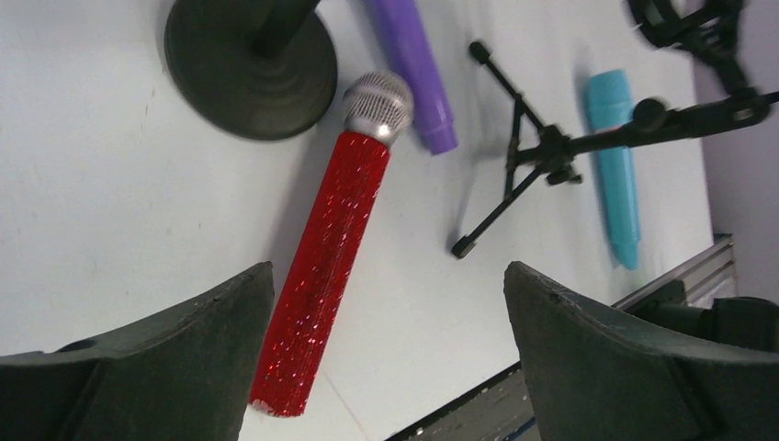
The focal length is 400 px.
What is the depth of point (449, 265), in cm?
35.0
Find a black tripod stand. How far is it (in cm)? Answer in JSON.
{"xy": [660, 124], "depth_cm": 25.5}
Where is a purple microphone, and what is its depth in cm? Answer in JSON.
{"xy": [439, 130], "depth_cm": 31.7}
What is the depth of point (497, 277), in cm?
38.2
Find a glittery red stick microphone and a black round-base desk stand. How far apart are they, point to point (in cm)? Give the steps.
Glittery red stick microphone: at (377, 100), depth ≈ 26.0 cm
Black round-base desk stand: at (250, 50), depth ≈ 24.5 cm
Difference across the image ≈ 8.3 cm
Depth difference = 26.0 - 24.5 = 1.5 cm
Distance = √(difference across the image² + depth difference²) = √(8.3² + 1.5²) = 8.4 cm
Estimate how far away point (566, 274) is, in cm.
44.0
